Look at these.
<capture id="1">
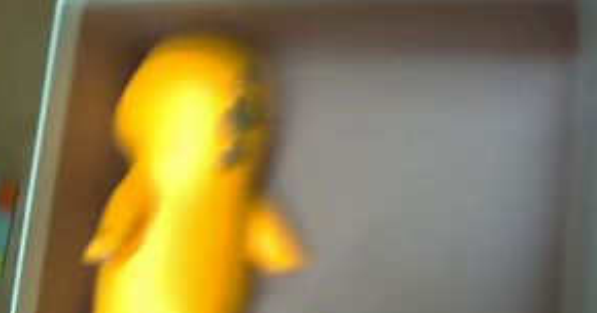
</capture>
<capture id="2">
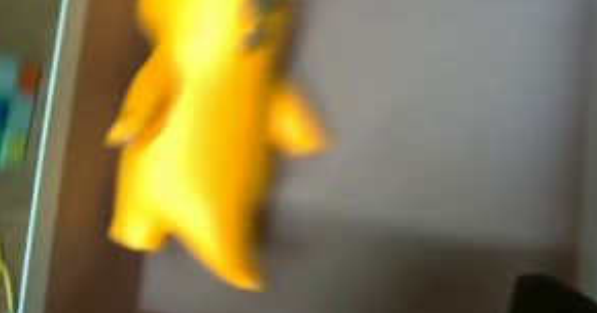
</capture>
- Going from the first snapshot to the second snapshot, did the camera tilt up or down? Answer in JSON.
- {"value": "down"}
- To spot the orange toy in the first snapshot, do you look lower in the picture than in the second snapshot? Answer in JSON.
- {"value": "yes"}
